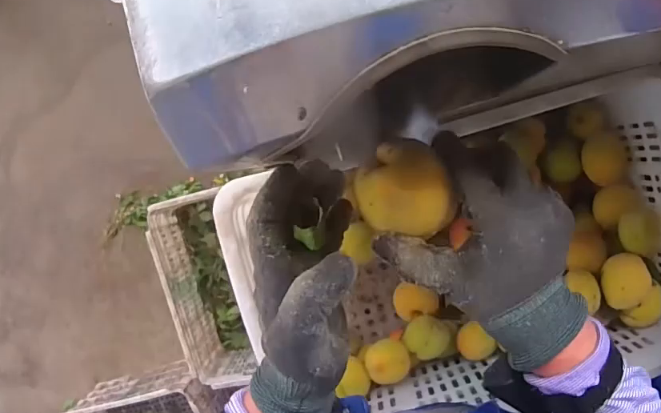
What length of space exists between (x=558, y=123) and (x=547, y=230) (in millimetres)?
432

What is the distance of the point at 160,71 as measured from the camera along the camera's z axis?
181mm

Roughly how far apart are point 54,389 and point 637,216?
82.78 inches

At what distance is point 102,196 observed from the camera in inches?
60.29

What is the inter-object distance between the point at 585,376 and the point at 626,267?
0.323 m

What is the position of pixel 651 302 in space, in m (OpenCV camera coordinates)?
(0.424, 0.123, 0.537)

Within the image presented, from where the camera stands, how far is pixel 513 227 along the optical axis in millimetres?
258

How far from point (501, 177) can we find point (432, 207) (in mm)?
46

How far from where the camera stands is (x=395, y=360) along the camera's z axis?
2.088 feet

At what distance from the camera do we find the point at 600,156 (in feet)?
1.952

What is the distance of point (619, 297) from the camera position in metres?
0.527

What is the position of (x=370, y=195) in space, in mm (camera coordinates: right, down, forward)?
(24, -7, 296)

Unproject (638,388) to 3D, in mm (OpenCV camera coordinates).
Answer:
(221, 128, 282)

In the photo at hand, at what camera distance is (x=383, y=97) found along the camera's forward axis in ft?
1.303

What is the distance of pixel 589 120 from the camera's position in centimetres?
59.9

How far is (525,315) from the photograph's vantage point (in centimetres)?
27.0
